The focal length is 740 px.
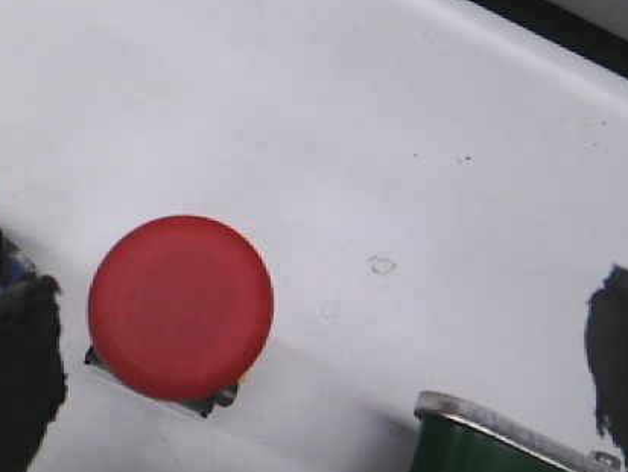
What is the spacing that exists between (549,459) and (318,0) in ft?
0.587

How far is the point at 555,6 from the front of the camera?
0.290m

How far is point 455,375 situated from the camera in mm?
246

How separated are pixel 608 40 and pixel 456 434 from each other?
0.194 meters

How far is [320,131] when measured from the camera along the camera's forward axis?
25.9 centimetres

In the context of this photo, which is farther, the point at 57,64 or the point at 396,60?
the point at 396,60

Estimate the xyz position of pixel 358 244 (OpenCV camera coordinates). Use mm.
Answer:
(15, 3, 252)

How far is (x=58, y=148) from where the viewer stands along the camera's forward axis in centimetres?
23.9

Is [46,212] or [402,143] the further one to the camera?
[402,143]

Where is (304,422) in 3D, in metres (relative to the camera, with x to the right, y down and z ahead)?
(-0.003, 0.055, 0.232)

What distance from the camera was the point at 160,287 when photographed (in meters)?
0.160

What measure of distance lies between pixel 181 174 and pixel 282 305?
0.054 m

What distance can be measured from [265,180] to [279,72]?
0.137 ft

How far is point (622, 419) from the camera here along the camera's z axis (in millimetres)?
96

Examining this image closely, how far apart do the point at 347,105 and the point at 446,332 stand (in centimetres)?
8.6

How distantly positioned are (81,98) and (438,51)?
132 mm

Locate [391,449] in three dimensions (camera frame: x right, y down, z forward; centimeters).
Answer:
(2.4, 6.4, 23.6)

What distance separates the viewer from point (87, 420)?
0.723 feet

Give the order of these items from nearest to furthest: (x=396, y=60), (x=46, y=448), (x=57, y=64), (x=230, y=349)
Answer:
(x=230, y=349) < (x=46, y=448) < (x=57, y=64) < (x=396, y=60)

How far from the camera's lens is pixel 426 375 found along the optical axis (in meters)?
0.244

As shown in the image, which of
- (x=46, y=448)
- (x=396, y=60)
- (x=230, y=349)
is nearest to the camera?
(x=230, y=349)

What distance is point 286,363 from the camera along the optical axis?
0.774 ft
